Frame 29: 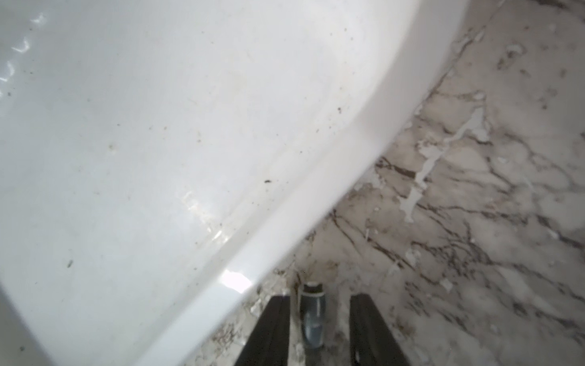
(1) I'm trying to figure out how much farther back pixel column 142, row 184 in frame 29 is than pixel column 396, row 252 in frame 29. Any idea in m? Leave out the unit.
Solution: 0.025
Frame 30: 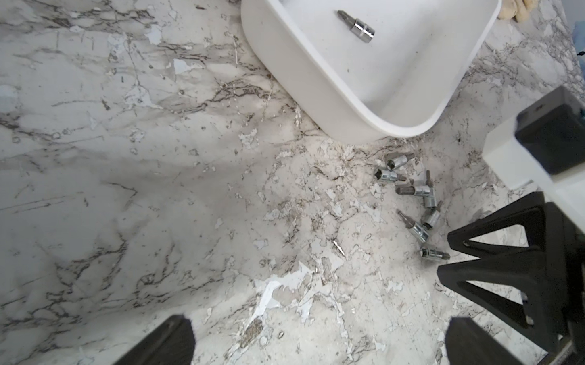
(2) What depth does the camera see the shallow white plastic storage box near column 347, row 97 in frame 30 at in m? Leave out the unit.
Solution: 0.150
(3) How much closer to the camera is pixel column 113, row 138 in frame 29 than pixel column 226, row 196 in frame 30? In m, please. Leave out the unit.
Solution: 0.061
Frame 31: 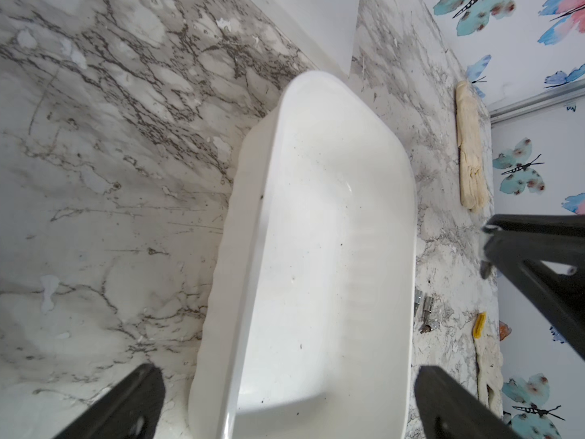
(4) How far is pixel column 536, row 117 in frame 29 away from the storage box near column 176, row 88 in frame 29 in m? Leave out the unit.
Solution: 0.133
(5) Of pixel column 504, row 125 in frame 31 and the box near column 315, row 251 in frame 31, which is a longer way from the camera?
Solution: pixel column 504, row 125 in frame 31
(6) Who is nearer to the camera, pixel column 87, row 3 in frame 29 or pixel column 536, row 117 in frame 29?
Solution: pixel column 536, row 117 in frame 29
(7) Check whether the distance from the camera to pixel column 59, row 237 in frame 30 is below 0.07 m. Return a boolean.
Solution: false
